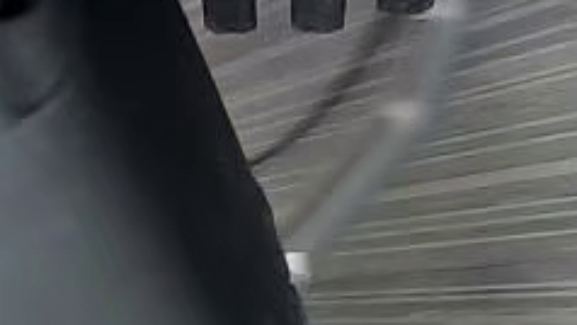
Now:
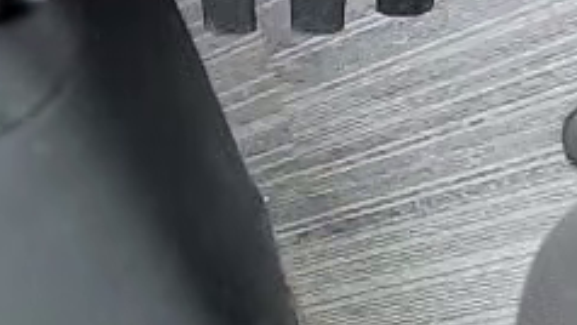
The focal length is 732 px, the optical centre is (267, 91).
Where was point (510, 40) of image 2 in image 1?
out of view
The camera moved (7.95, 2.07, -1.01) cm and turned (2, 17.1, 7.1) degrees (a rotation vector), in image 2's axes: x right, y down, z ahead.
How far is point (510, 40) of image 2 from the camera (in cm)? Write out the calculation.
In image 1: out of view, so can't triangulate
Depth ≈ 58.7 cm
